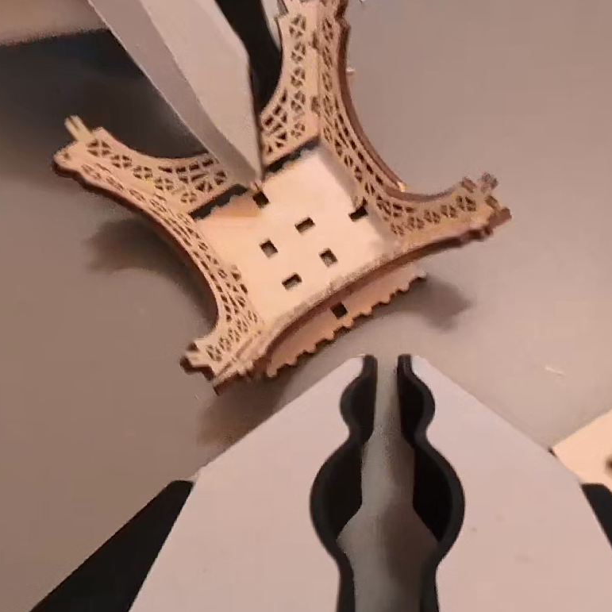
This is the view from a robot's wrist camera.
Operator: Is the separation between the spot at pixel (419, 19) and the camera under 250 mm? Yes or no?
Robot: Yes
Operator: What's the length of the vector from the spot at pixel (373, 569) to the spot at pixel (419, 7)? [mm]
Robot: 151 mm
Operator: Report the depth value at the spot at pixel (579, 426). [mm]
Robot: 140 mm
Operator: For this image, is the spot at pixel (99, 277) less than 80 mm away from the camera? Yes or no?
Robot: No
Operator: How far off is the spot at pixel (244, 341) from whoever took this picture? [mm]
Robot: 146 mm
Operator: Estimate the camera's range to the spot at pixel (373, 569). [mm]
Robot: 137 mm
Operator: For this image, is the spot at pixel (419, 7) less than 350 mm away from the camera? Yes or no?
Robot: Yes
